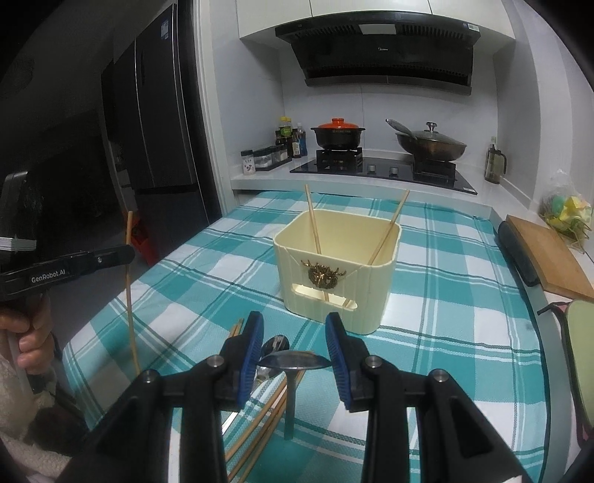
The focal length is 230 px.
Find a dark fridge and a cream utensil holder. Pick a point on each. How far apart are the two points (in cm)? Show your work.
Dark fridge: pixel (156, 112), depth ≈ 83.5 cm
Cream utensil holder: pixel (340, 268), depth ≈ 25.6 cm
Gap across the image ≈ 106.5 cm
Depth gap = 83.5 - 25.6 = 57.9 cm
Distance = √(gap across the image² + depth gap²) = √(106.5² + 57.9²) = 121.2 cm
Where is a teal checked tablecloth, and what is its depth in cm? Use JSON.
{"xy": [446, 334], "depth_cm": 27.1}
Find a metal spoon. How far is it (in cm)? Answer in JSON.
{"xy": [293, 362], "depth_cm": 9.4}
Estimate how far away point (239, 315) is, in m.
0.36
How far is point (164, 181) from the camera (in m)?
1.08
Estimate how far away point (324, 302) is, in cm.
30.3
